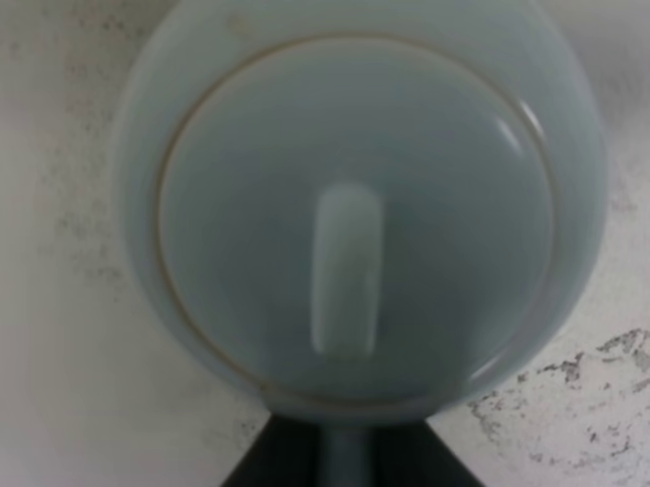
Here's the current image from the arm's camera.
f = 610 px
What is the depth value of the spot at pixel [89, 353]? Answer in a sentence.
The camera is separated from the spot at pixel [89, 353] by 6.8 inches.
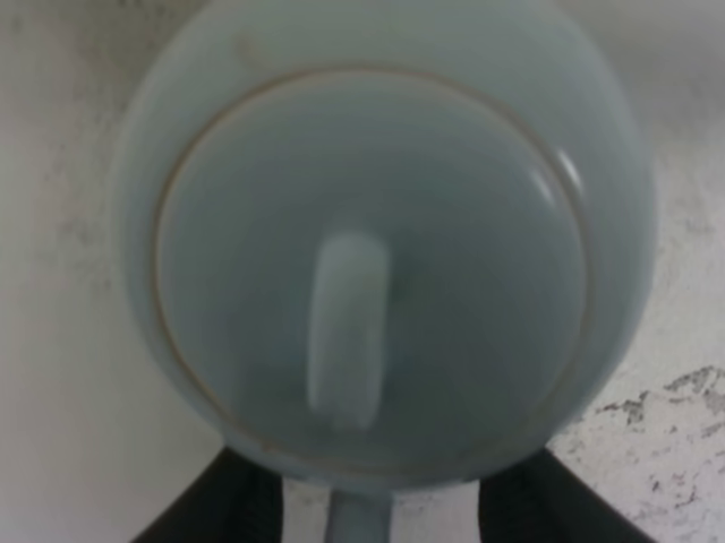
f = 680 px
What is the depth value of the spot at pixel [273, 196]? Answer in a sentence.
The camera is separated from the spot at pixel [273, 196] by 2.9 inches.
